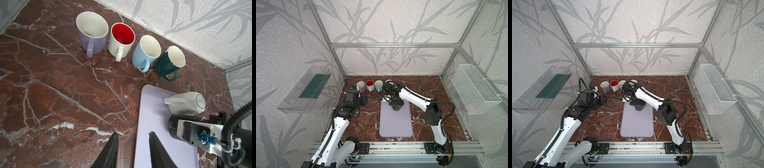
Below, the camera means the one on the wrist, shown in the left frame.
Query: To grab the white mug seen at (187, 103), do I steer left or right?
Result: right
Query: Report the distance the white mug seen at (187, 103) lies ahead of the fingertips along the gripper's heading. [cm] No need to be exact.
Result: 20
